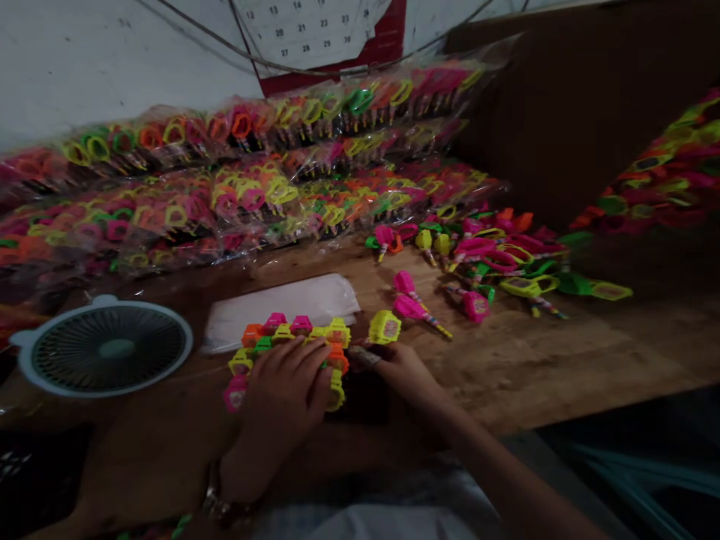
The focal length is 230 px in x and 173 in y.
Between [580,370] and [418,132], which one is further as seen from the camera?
[418,132]

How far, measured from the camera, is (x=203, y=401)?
326 mm

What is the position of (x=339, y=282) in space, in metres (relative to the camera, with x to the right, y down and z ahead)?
(-0.043, 0.033, 0.467)

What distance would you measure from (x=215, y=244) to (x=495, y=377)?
0.58 m

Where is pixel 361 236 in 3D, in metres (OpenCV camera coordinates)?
(0.002, -0.110, 0.585)

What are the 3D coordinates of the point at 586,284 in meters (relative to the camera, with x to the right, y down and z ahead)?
(0.353, 0.031, 0.419)

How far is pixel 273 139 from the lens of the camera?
50.0 cm

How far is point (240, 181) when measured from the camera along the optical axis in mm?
415

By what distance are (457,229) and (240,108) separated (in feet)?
1.82

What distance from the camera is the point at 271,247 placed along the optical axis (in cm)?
57.7

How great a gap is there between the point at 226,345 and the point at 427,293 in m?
0.39

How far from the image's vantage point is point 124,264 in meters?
0.44

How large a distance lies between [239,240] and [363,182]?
366 millimetres

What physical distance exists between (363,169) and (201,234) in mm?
472

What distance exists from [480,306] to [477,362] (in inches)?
4.26

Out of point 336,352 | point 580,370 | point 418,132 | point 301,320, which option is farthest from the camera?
point 418,132

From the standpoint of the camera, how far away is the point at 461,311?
1.401ft

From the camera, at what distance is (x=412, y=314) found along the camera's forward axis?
41.9 centimetres

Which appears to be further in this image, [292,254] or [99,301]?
[292,254]

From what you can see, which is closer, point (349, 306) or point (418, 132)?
point (349, 306)

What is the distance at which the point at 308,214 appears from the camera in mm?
521

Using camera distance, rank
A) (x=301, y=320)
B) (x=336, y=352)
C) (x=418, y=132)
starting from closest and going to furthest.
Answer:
(x=336, y=352), (x=301, y=320), (x=418, y=132)

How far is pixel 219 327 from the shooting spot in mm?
414
